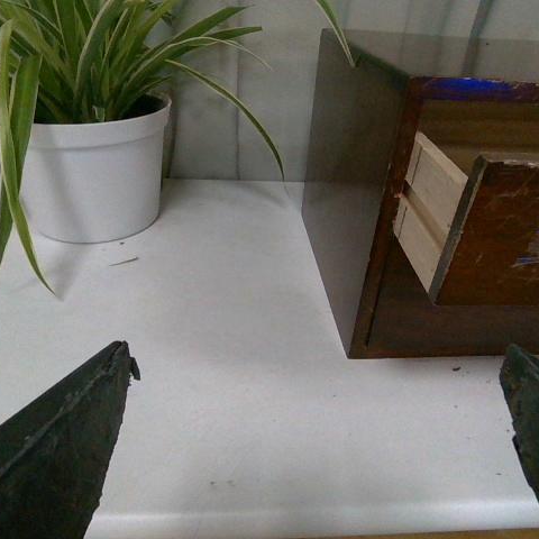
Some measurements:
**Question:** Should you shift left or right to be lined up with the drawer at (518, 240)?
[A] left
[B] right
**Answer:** B

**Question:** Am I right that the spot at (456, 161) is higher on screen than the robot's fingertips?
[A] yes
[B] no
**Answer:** A

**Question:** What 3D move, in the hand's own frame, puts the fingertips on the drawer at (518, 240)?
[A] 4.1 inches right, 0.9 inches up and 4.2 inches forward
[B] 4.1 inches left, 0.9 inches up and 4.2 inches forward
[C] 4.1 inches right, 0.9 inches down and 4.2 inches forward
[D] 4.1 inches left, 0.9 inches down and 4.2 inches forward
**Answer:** C

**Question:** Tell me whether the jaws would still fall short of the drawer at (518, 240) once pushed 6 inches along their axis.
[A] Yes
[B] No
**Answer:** B

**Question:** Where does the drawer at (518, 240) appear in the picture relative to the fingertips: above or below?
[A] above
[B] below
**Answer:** A

